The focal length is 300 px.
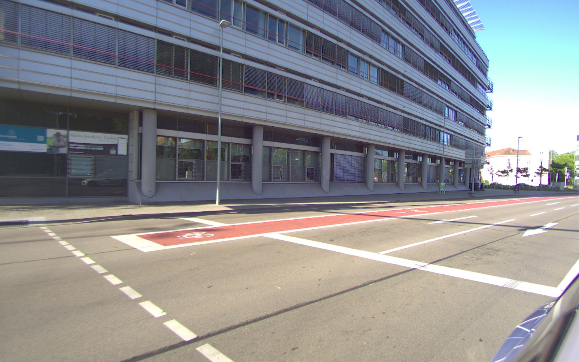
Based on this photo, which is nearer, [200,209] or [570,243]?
[570,243]

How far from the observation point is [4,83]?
10.7 meters

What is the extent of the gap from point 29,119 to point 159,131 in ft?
16.8

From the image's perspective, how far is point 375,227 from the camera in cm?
933

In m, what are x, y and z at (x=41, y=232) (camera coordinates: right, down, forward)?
(-6.53, 1.40, 8.02)

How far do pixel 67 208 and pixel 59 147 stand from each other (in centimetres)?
343

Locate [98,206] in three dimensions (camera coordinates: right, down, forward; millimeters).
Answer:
(-7752, 1144, 12397)

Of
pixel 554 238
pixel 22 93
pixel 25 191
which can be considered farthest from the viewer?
pixel 25 191

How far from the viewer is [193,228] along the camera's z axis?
28.5 feet

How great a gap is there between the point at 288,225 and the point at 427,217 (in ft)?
21.3

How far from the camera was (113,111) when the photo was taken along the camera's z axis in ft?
47.1

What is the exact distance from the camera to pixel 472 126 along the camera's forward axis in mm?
45116

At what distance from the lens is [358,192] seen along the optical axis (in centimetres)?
2373

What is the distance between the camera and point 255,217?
11.3 m

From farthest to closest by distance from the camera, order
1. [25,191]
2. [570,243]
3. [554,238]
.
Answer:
[25,191]
[554,238]
[570,243]

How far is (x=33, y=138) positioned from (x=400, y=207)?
18148 millimetres

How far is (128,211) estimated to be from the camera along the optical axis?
38.0 feet

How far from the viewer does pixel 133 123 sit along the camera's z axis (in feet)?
46.1

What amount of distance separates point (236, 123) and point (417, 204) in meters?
12.7

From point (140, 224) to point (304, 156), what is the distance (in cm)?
1337

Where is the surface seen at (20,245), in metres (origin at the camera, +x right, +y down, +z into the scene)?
(-5.69, 1.39, 6.42)

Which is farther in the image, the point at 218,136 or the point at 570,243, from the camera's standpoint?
the point at 218,136

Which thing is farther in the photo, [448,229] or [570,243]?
[448,229]
